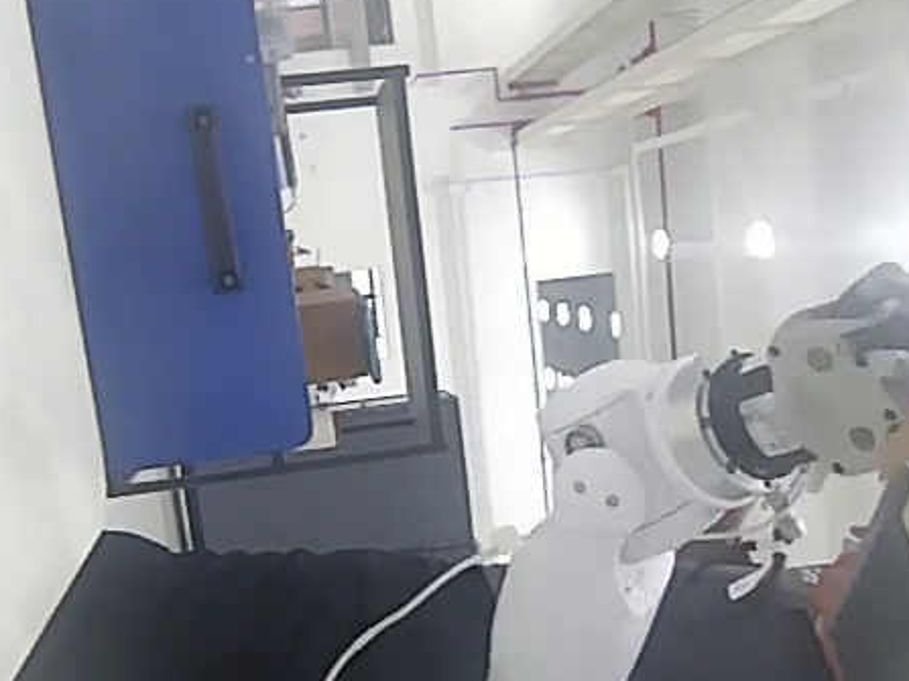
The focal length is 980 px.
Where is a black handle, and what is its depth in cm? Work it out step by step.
Pixel: (200, 114)
Endpoints: (201, 107), (228, 292)
Span in the image = √((228 - 201)² + (292 - 107)²) = 187 px
Physical span ≈ 13.5 cm
Distance from the camera = focal length × physical span / span in the image = 980 × 13.5 / 187 = 70.7 cm
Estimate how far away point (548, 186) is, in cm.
759.4
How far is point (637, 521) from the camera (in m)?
0.51
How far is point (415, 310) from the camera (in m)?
2.07
